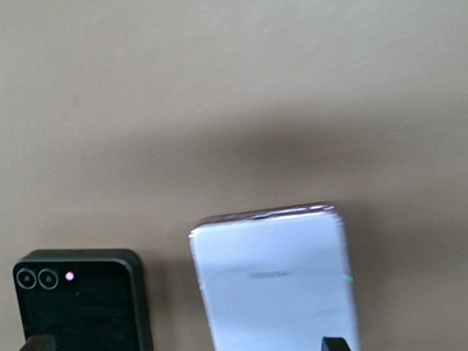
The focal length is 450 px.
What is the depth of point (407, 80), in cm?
20.3
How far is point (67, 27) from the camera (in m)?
0.225
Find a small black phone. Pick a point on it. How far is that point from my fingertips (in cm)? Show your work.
Where the fingertips would meet: at (189, 347), depth ≈ 16.4 cm
Small black phone: at (87, 317), depth ≈ 24.9 cm
Ahead = object depth - fingertip depth = 24.9 - 16.4 = 8.5 cm
Right of the fingertips ≈ -6.2 cm
Down from the fingertips ≈ 1.6 cm
Straight-line distance = √(ahead² + right² + down²) = √(8.5² + (-6.2)² + 1.6²) = 10.6 cm
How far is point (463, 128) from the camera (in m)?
0.204
